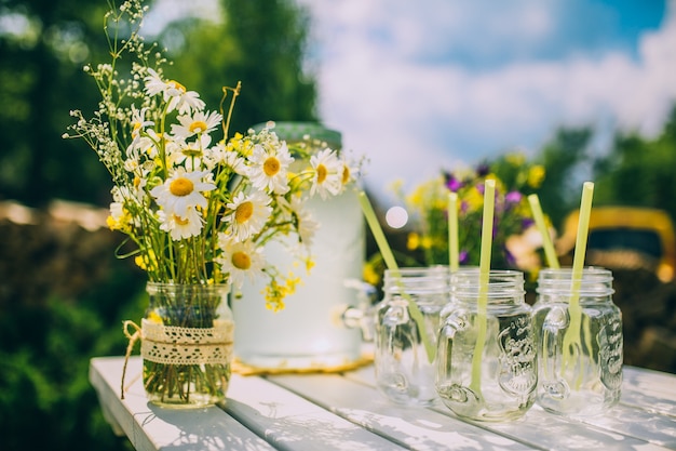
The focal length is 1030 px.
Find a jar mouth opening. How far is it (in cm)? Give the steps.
Position in the image: (567, 280)
Opposite edges: (538, 281), (611, 281)
Size in the image = 611 - 538 = 73 px
Real size ≈ 6.8 cm
Depth = focal length * real size / size in the image = 1030 * 6.8 / 73 = 95.9 cm
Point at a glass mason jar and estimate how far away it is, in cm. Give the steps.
Position in the image: (578, 342)
Opposite edges: (571, 269), (581, 414)
Size in the image = sqrt((581 - 571)^2 + (414 - 269)^2) = 145 px
Real size ≈ 13.3 cm
Depth = focal length * real size / size in the image = 1030 * 13.3 / 145 = 94.5 cm
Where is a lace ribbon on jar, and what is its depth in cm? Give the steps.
Position in the image: (179, 344)
Opposite edges: (127, 345), (232, 342)
Size in the image = sqrt((232 - 127)^2 + (345 - 342)^2) = 105 px
Real size ≈ 9.8 cm
Depth = focal length * real size / size in the image = 1030 * 9.8 / 105 = 96.1 cm
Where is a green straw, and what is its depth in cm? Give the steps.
Position in the image: (483, 288)
Opposite edges: (476, 394), (491, 180)
Size in the image = sqrt((491 - 476)^2 + (394 - 180)^2) = 215 px
Real size ≈ 19.0 cm
Depth = focal length * real size / size in the image = 1030 * 19.0 / 215 = 91.0 cm
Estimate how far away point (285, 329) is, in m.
1.205
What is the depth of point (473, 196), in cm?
131.4
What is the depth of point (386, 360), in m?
1.020
